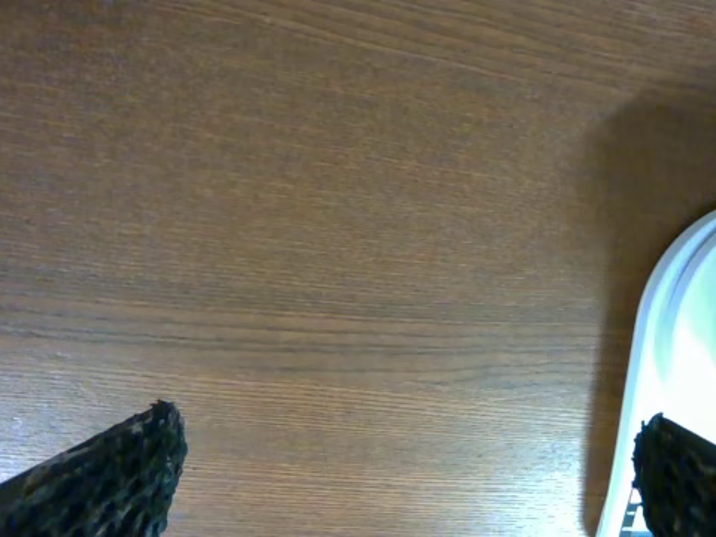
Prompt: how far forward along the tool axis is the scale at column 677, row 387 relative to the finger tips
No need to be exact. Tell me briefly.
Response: Still 130 mm.

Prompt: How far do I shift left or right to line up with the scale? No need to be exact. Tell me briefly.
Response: Roughly 137 mm to the right.

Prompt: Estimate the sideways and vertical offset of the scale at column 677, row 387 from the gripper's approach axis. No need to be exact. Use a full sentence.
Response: The gripper should go 137 mm to the right and 95 mm down.

